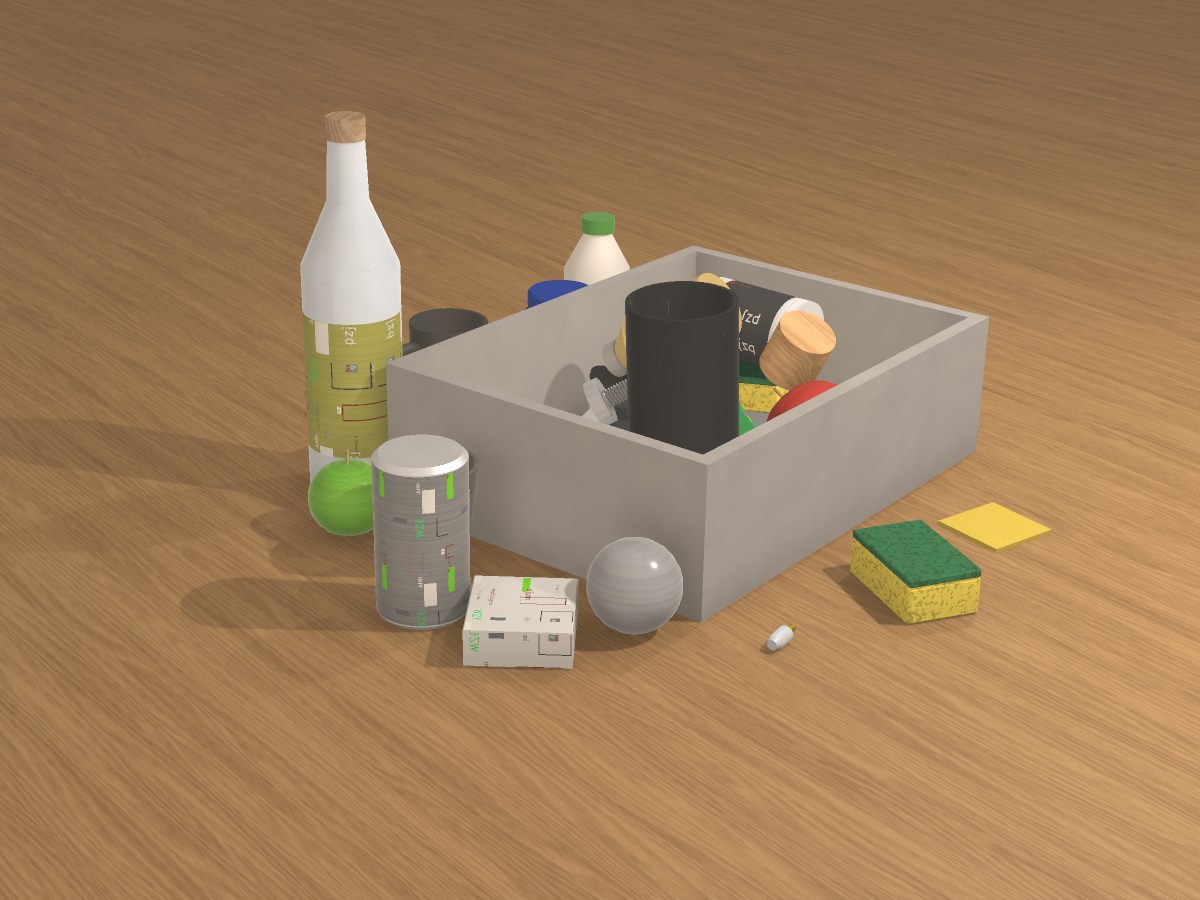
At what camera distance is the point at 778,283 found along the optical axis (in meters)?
1.72

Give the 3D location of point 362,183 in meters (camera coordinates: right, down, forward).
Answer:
(-0.178, -0.199, 1.469)

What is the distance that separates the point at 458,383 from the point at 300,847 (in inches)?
17.46

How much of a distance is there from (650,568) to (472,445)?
0.686ft

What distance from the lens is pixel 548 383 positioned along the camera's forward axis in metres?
1.64

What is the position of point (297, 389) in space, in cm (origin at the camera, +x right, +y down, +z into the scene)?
(-27.2, -5.4, 176.8)

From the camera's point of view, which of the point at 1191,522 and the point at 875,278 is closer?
the point at 1191,522

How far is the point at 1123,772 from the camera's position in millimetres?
1202

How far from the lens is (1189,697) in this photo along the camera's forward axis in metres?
1.29

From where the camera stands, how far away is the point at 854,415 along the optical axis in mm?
1473

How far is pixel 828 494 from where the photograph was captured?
1473mm

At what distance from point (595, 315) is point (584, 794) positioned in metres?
0.59

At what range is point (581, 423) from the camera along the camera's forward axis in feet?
4.56

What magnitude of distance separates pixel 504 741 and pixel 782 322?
1.546 feet

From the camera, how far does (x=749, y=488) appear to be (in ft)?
4.52

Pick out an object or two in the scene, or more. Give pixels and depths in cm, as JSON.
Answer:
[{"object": "bottle", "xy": [348, 307], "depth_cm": 147.7}, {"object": "sponge", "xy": [915, 571], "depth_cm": 137.2}]

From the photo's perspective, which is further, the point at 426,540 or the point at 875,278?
the point at 875,278
